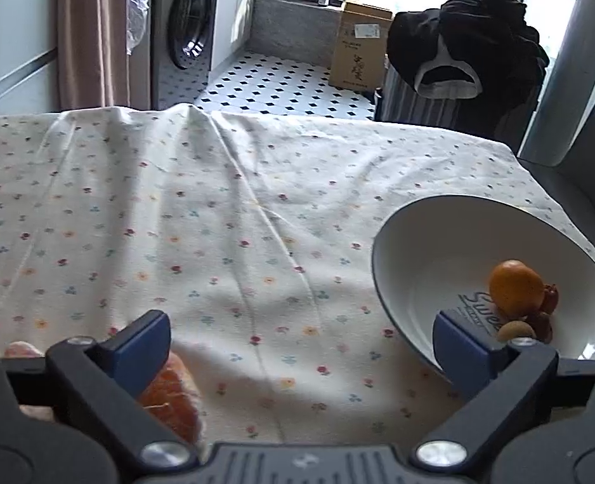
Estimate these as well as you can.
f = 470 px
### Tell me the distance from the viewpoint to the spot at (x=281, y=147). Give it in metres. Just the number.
0.473

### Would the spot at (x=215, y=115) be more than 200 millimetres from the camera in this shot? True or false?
True.

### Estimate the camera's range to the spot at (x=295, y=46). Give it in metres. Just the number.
2.639

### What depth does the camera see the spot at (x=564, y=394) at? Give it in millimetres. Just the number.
80

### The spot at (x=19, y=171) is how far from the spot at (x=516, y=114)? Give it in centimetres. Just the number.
123.7

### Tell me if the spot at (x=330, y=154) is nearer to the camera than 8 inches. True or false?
False.

